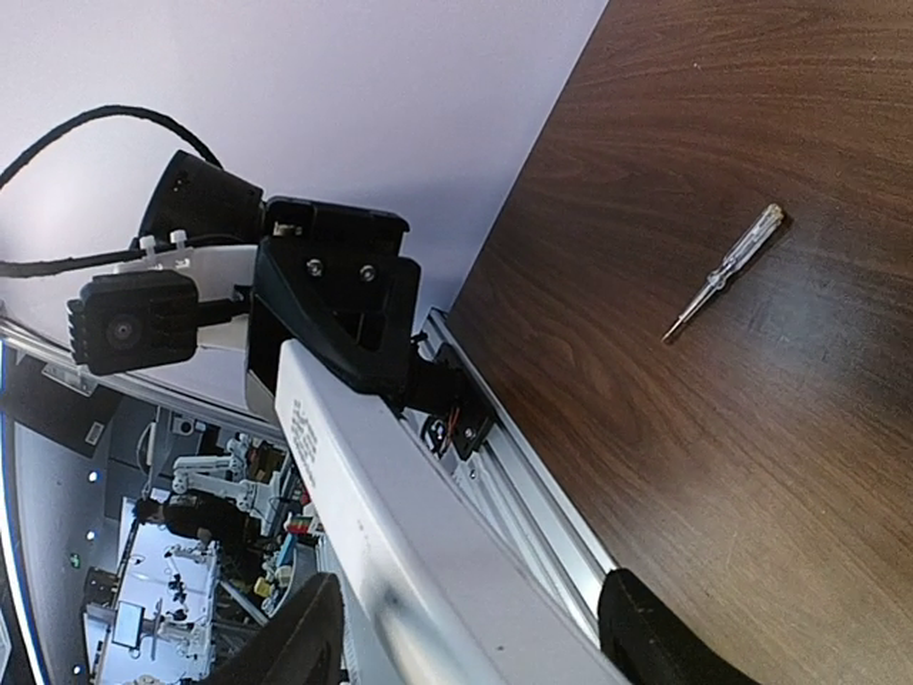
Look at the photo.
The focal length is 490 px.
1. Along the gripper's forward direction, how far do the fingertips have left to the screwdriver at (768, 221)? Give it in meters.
roughly 0.221 m
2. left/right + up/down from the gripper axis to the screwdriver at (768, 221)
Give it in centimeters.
20.2 cm right and 4.9 cm up
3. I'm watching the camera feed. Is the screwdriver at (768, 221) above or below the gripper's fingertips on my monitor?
above
